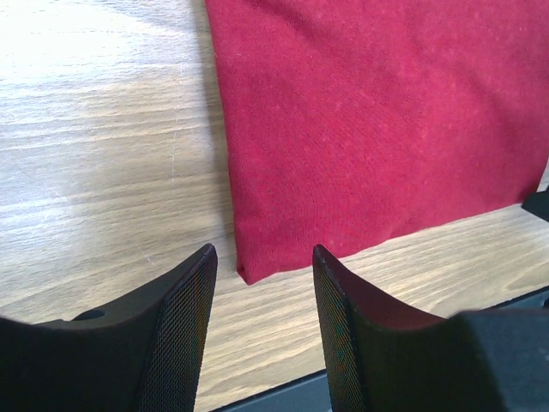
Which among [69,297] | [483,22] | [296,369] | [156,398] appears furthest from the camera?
[296,369]

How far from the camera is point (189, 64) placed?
0.157 m

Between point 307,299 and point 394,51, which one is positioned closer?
point 394,51

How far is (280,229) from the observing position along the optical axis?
19.2cm

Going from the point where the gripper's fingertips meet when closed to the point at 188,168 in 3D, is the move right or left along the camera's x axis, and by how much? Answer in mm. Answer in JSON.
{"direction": "left", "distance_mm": 39}

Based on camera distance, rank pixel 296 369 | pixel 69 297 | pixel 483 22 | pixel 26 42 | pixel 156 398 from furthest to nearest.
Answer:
pixel 296 369, pixel 483 22, pixel 69 297, pixel 26 42, pixel 156 398

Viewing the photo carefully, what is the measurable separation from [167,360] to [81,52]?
0.131 m

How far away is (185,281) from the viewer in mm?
100

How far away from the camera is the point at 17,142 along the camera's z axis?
142mm

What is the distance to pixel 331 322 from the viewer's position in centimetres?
9.7

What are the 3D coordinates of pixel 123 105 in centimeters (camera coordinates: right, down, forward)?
(-7.0, -4.8, 15.3)

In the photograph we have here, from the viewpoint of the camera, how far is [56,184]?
0.153 m

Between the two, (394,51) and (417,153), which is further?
(417,153)

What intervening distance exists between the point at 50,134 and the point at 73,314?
0.306ft

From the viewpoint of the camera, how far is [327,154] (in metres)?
0.191

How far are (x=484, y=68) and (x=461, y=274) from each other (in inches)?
6.55

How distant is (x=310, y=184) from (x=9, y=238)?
150 mm

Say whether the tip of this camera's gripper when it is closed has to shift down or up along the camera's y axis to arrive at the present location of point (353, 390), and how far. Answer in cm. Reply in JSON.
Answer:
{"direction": "down", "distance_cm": 2.0}

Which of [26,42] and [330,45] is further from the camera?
[330,45]

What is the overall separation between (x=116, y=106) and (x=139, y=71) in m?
0.019

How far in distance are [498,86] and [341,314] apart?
0.731 ft

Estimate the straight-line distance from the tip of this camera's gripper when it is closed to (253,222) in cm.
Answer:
3.7

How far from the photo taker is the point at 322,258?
0.407ft

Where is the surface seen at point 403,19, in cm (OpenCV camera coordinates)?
(7.1, -10.6, 18.5)

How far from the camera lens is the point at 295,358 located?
0.246 meters

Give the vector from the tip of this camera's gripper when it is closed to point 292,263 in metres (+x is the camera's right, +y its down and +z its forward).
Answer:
(0.016, 0.013, 0.053)

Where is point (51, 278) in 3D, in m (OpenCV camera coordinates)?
(-0.112, 0.034, 0.165)
